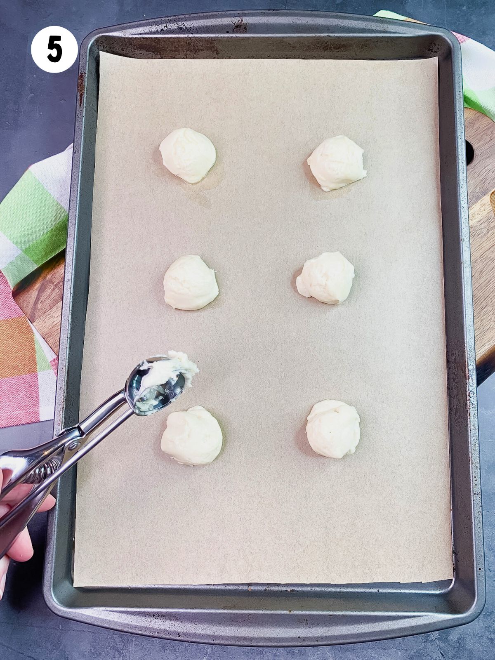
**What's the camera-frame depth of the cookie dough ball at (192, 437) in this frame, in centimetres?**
Its depth is about 53.0 cm.

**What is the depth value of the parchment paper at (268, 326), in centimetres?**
About 56.7 cm.

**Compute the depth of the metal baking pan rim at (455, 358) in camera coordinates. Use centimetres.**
The depth is 54.7 cm.

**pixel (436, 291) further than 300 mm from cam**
Yes

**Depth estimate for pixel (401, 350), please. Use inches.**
Approximately 22.0 in.

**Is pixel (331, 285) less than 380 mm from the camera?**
No

